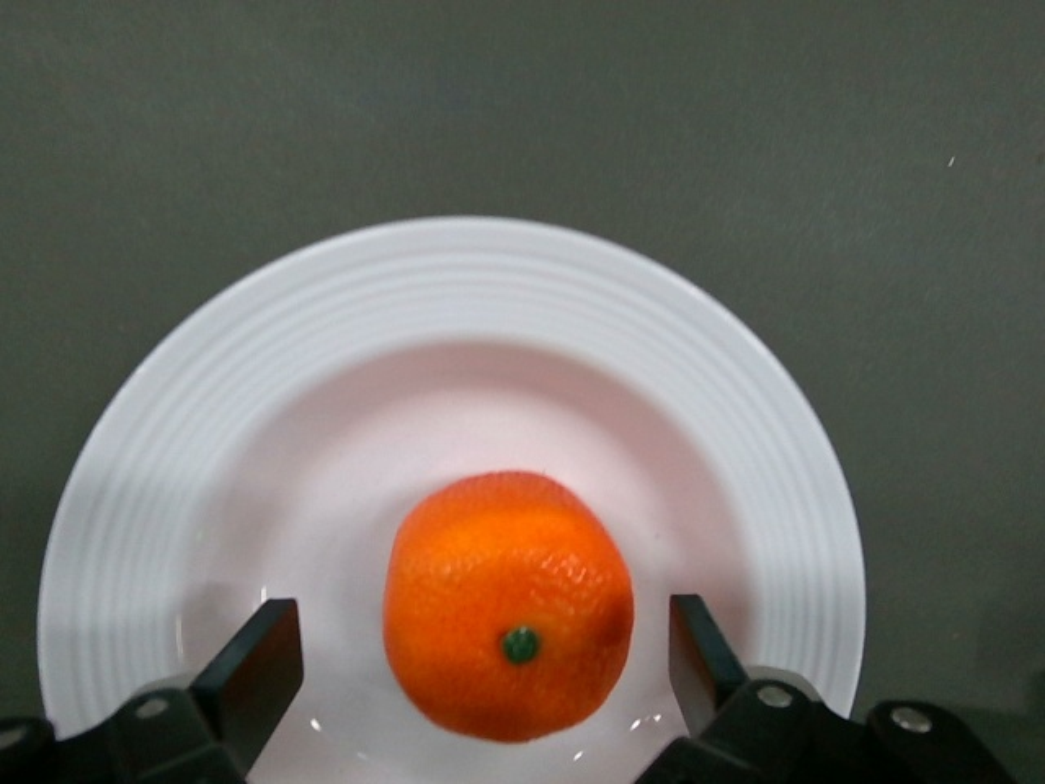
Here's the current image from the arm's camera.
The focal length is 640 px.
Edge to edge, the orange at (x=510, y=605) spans 60 mm.
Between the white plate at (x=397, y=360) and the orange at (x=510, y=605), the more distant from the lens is the white plate.
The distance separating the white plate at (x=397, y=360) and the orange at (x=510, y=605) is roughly 72 mm.
